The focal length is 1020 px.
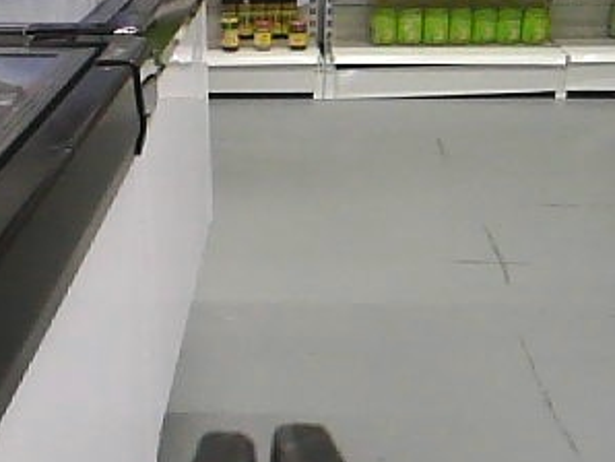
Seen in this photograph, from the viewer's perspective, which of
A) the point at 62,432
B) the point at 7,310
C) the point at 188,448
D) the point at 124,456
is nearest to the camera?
the point at 7,310

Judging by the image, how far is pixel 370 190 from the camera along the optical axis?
3.074m

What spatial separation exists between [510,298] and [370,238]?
1.545ft

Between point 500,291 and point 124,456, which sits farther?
point 500,291

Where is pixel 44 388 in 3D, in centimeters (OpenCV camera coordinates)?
(-16.4, 9.8, 62.6)

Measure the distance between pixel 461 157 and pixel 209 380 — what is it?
5.285 ft

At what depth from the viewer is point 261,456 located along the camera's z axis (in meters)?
1.584

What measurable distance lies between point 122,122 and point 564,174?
258.8cm

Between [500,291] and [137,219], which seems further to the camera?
[500,291]

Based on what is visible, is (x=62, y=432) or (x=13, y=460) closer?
(x=13, y=460)

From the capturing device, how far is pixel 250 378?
2.023 m

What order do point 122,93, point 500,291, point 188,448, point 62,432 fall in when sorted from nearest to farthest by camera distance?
point 62,432, point 122,93, point 188,448, point 500,291

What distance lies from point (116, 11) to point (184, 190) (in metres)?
0.403

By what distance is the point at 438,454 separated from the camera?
5.874 feet

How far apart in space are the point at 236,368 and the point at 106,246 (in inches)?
50.30

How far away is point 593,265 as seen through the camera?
8.443ft

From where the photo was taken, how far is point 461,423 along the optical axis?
6.188ft

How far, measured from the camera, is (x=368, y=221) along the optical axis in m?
2.834

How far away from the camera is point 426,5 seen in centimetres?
411.4

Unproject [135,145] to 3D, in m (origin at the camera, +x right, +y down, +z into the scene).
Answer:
(-0.145, -0.072, 0.850)

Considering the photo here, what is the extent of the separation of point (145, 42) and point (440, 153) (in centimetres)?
253.4

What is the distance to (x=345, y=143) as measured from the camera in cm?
350.0

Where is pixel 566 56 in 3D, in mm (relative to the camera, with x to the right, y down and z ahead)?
(1003, -677, 4016)
